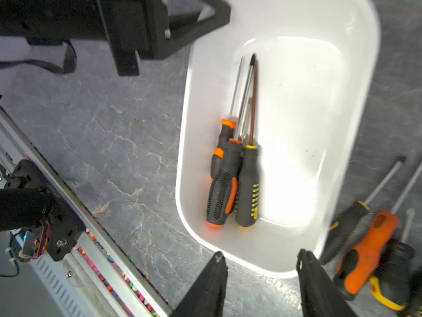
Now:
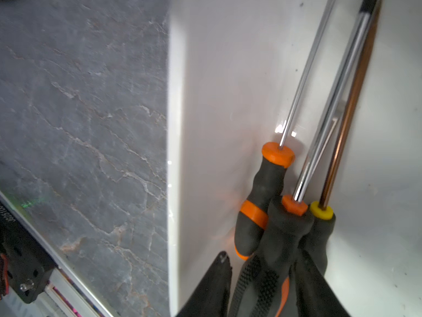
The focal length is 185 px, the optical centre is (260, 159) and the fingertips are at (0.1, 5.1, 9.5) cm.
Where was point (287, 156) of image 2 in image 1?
[232, 121]
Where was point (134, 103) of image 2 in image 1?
[159, 113]
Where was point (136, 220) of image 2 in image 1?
[151, 182]
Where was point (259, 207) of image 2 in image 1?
[222, 149]
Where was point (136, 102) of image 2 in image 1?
[160, 112]
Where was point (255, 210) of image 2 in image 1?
[220, 150]
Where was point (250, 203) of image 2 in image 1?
[218, 148]
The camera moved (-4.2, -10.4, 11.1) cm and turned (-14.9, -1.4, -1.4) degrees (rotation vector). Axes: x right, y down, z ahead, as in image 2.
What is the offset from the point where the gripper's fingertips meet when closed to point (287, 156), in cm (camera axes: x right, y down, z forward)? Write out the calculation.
In image 1: (232, 121)
Lens distortion: small
With the camera's turn undone = (232, 121) rotated by (14.9, 1.4, 1.4) degrees = (236, 66)
Parallax in y = 66 - 156 = -90 px
Pixels from centre = 66 - 159 = -93 px
Depth = (focal length · move down - pixels from centre · move ahead) / parallax = (185 · (-10.4) - (-93) · 11.1) / (-90) = (-1924 - (-1032.3)) / (-90) = -891.7 / (-90) = 9.9 cm
Right of the camera = (x - centre x) · depth / focal length = (287 - 260) · 9.9 / 185 = 1.4 cm
Down from the camera = (y - centre y) · depth / focal length = (156 - 159) · 9.9 / 185 = -0.2 cm
Offset = (right, down, depth) - fingertips = (1.4, -0.2, 9.9) - (0.1, 5.1, 9.5) = (1.3, -5.3, 0.4) cm
If I closed now, would that point be between the fingertips? no
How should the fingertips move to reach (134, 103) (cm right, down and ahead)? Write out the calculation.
In image 1: (159, 113)
Lens distortion: small
With the camera's turn undone = (159, 113) rotated by (14.9, 1.4, 1.4) degrees = (156, 55)
Parallax in y = 55 - 103 = -48 px
Pixels from centre = 55 - 159 = -104 px
Depth = (focal length · move down - pixels from centre · move ahead) / parallax = (185 · (-10.4) - (-104) · 11.1) / (-48) = (-1924 - (-1154.4)) / (-48) = -769.6 / (-48) = 16.0 cm
Right of the camera ≈ -11.0 cm
Down from the camera ≈ -4.5 cm
Offset = (right, down, depth) - fingertips = (-11.0, -4.5, 16.0) - (0.1, 5.1, 9.5) = (-11.1, -9.6, 6.5) cm
If I closed now, would that point be between the fingertips? no
